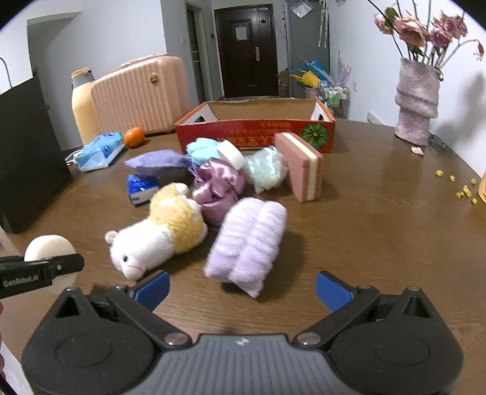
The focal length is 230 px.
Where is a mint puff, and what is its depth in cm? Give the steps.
Pixel: (267, 170)
Opposite edges: (258, 150), (273, 188)
Size in the image = sqrt((273 - 258)**2 + (188 - 150)**2) = 41 px
Actual size ~ 6.0 cm
Distance from the camera = focal length * actual size / size in the image = 230 * 6.0 / 41 = 33.7 cm
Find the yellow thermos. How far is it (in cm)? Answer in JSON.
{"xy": [82, 103], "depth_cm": 56.4}
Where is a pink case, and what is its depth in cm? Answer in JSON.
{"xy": [137, 94], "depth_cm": 53.4}
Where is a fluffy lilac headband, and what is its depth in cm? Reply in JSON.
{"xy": [248, 243], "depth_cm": 19.6}
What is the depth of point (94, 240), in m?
0.297
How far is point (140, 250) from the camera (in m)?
0.220
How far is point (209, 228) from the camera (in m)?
0.293
